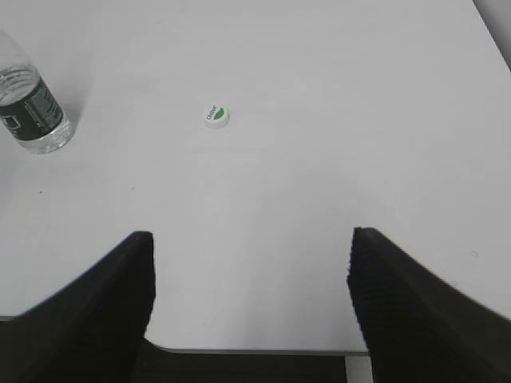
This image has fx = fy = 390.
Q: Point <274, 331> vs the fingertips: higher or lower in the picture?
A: lower
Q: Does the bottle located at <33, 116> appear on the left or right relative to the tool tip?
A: left
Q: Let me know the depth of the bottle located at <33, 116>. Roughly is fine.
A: 0.41 metres
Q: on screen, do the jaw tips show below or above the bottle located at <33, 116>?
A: below
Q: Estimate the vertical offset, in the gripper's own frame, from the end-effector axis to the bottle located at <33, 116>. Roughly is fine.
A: 0.04 metres down
